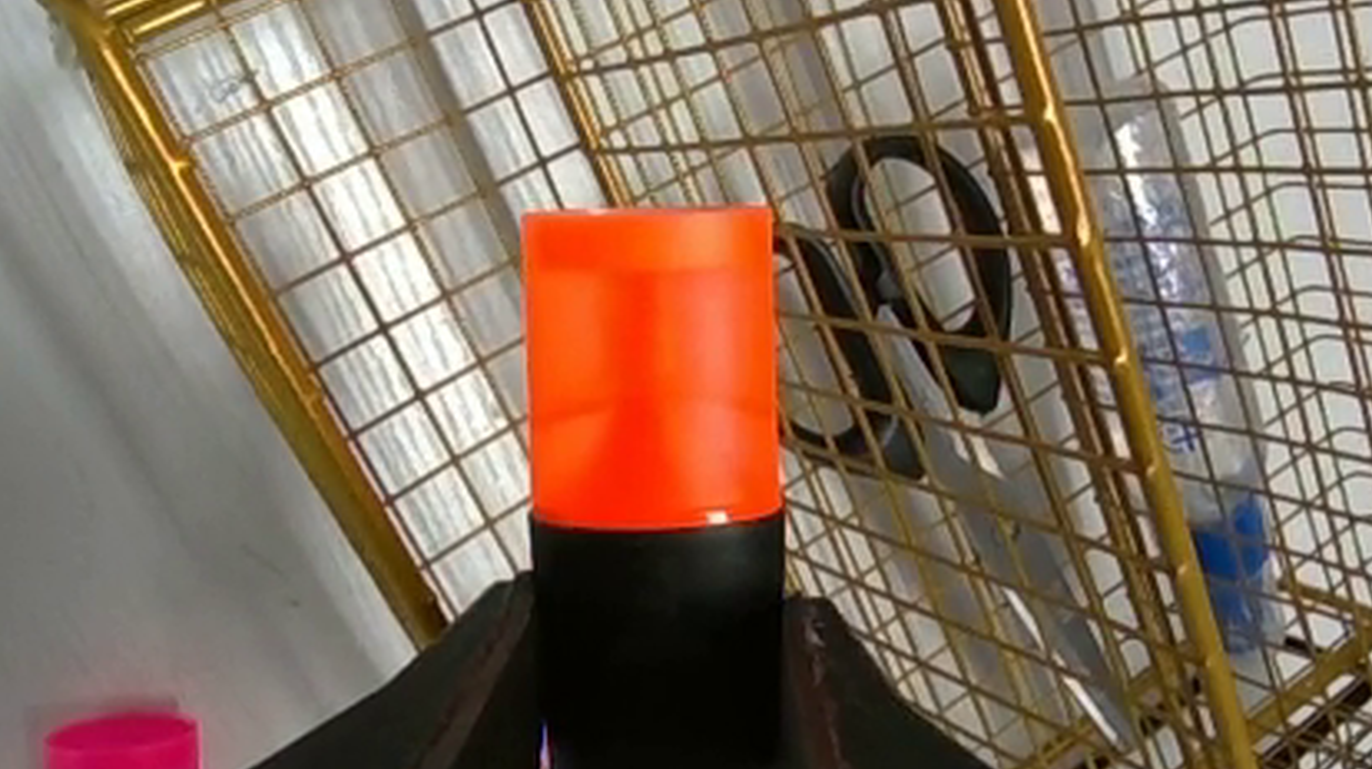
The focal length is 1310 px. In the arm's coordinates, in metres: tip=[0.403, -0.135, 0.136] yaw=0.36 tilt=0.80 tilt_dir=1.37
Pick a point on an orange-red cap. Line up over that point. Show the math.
Orange-red cap: pixel (654, 376)
Going straight down, the gripper lands at: (660, 586)
Gap right in the picture: about -0.007 m
Gap up in the picture: about 0.027 m
Picture right, in the arm's axes = (cos(yaw), sin(yaw)) = (cos(0.36), sin(0.36)) = (0.936, 0.352)
Picture up, in the arm's axes = (-sin(yaw), cos(yaw)) = (-0.352, 0.936)
Move = gap right * picture right + gap up * picture up = -0.007 * (0.936, 0.352) + 0.027 * (-0.352, 0.936) = (-0.016, 0.023) m
New position = tip + move = (0.403, -0.135) + (-0.016, 0.023) = (0.387, -0.112) m
Distance to move = sqrt((-0.016)^2 + 0.023^2) = 0.028 m
Already lined up (within 0.02 m)? 0.028 >= 0.02, so no
